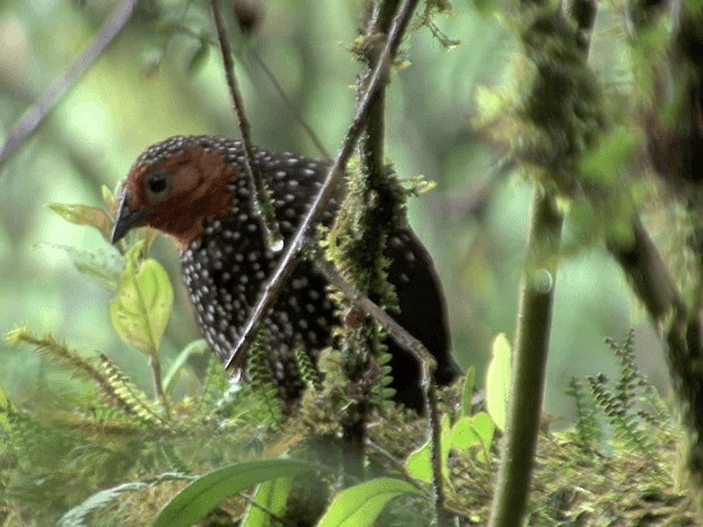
Let me know the depth of the fern frond at (56, 352). Answer in centimeters. A rough figure will do.
91 cm
Pick the nearer of the surface at (616, 400) and the surface at (586, 77).
the surface at (586, 77)
The green leaf at (142, 303) is how far from the fern frond at (56, 352)? Answer in centimeters. A rough figure will do.
8 cm
How far into the scene is the green leaf at (142, 303), counting from the camera? Answer in centimeters. A rough figure will do.
98 cm
